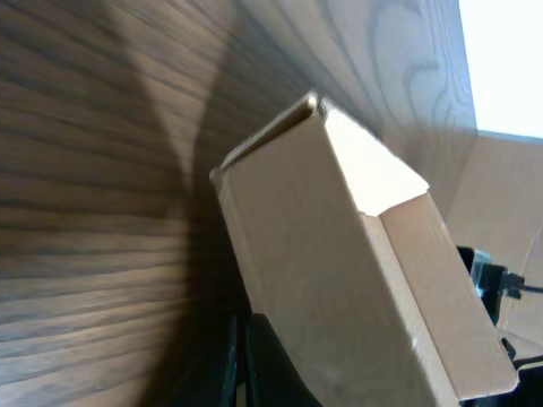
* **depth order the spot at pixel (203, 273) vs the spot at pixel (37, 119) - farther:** spot at pixel (203, 273)
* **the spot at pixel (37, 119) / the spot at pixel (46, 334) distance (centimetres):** 5.7
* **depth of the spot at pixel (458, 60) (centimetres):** 46.6
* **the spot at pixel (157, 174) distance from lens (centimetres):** 11.0
